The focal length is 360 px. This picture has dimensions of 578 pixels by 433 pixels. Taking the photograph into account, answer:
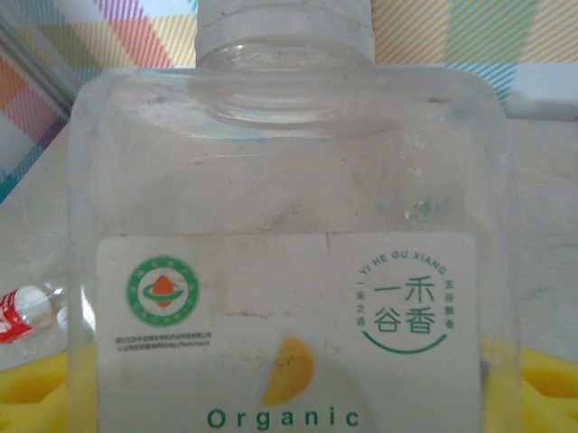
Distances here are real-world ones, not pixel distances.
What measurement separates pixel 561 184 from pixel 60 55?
86.4 cm

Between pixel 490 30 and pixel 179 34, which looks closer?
pixel 490 30

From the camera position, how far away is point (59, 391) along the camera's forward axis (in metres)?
0.063

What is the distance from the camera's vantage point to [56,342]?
0.470 metres

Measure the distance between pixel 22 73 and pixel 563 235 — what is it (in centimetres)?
96.2

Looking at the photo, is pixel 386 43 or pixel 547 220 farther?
pixel 386 43

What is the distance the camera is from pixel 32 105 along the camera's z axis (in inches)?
29.60

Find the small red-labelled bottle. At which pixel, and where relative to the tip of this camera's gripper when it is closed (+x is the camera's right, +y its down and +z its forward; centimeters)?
(23, 311), offset (-33.1, 8.3, 35.0)

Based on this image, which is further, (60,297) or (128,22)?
(128,22)

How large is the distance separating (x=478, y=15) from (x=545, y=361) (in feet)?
1.496

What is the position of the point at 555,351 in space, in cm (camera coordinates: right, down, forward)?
(25.7, 12.7, 33.4)

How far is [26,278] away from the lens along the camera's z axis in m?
0.544

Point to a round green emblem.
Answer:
(162, 290)

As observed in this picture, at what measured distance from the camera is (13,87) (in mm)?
713

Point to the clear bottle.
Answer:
(289, 154)

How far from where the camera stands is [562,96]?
1.480 feet

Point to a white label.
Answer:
(284, 334)

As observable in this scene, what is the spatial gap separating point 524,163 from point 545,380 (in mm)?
468

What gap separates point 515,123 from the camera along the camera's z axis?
481 millimetres

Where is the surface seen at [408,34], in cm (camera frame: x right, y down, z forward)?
(15.7, -23.3, 44.7)

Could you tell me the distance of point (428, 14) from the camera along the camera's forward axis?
0.419 metres
